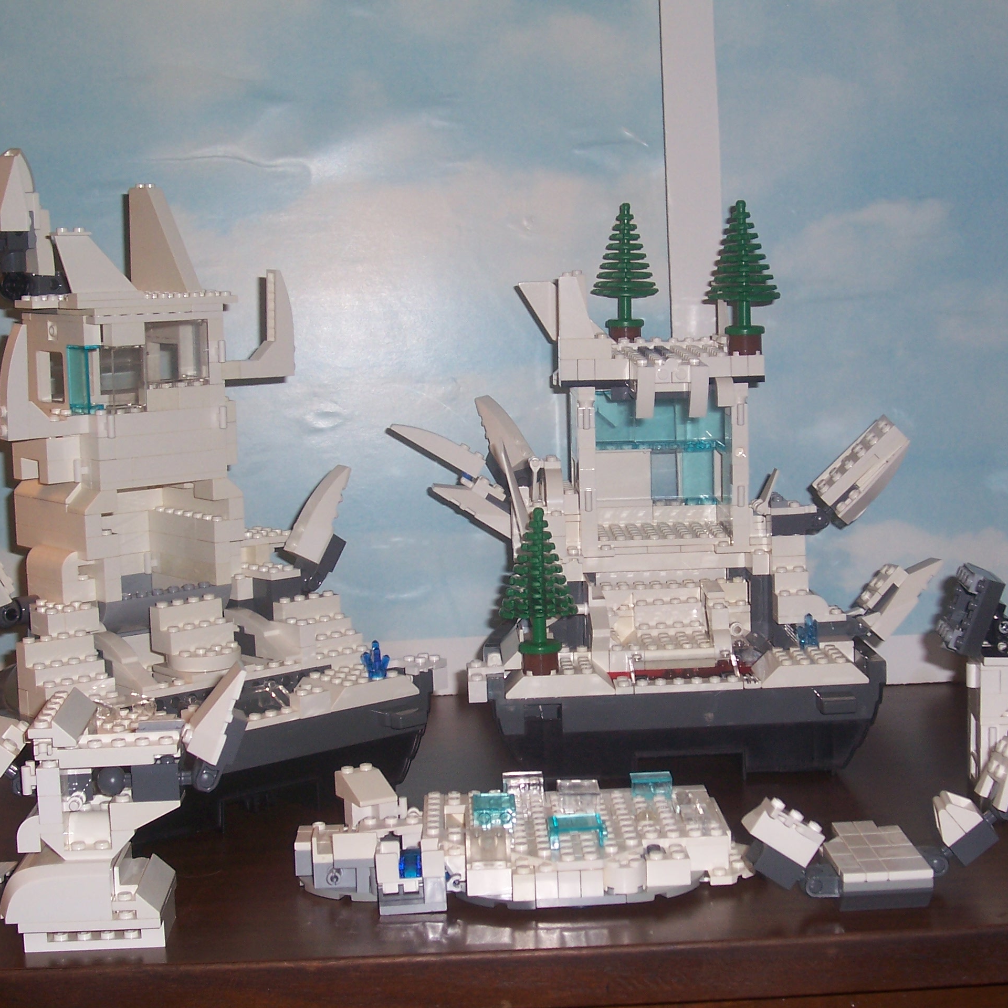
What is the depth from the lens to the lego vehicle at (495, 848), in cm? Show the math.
Opposite edges: (294, 840), (741, 854)
Physical span across the view: about 16.8 cm
Span in pixels = sqrt((741 - 294)^2 + (854 - 840)^2) = 447 px
Focal length: about 2050 px
Distance from the camera = focal length * physical span / span in pixels = 2050 * 16.8 / 447 = 77.0 cm
